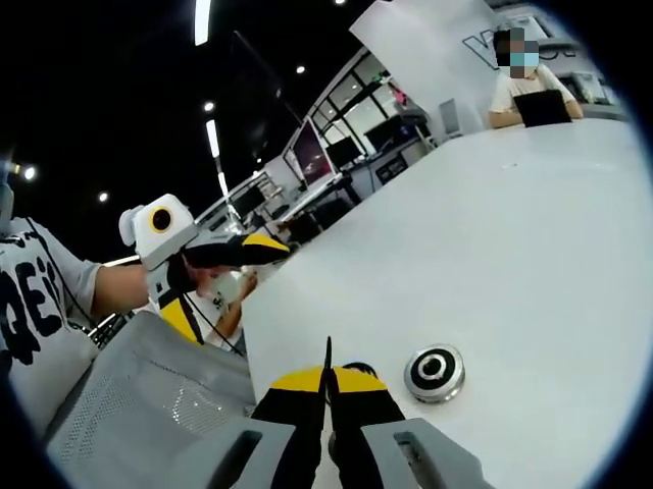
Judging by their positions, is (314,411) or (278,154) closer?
(314,411)

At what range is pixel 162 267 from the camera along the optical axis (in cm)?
18.3

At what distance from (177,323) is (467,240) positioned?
0.317m

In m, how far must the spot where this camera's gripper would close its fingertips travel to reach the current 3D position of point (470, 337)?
0.108

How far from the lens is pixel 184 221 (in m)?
0.204

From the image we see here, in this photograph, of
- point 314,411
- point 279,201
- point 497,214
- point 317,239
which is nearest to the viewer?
point 314,411

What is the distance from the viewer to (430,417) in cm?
10.4

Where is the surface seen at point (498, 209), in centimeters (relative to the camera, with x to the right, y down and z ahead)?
(24.4, -7.3, 23.2)

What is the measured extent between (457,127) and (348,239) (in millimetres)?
1969

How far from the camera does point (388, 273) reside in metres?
0.282

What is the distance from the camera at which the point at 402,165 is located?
6.626 ft

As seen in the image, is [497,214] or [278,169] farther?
[278,169]

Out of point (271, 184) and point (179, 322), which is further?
point (271, 184)

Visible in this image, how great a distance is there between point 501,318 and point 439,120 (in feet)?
7.941

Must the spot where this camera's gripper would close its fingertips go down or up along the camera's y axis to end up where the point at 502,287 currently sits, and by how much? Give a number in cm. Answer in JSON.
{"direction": "up", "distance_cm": 3.7}

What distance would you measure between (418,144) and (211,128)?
8.604ft

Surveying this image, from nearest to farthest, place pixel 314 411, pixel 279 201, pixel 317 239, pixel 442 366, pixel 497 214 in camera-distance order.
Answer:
1. pixel 314 411
2. pixel 442 366
3. pixel 497 214
4. pixel 317 239
5. pixel 279 201

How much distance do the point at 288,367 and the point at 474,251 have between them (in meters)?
0.259

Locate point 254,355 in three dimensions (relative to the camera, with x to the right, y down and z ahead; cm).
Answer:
(-11.4, 14.7, 29.5)

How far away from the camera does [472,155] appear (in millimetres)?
476

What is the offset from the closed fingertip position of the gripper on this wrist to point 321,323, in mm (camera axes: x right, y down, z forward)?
(-13, 21, 147)

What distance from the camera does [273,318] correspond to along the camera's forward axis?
1.191 feet

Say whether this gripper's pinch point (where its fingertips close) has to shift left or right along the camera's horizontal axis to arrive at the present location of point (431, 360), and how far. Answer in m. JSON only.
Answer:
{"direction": "right", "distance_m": 0.065}

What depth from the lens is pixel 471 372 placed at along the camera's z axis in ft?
0.365

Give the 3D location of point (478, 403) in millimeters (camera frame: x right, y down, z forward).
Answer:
(96, 93, 89)

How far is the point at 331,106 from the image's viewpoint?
3.394m

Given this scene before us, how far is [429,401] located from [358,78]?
3.990m
